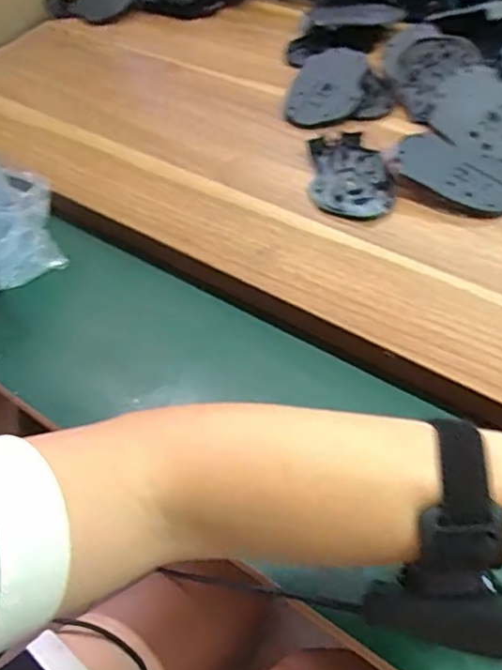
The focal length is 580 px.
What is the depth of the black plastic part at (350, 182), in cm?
53.1
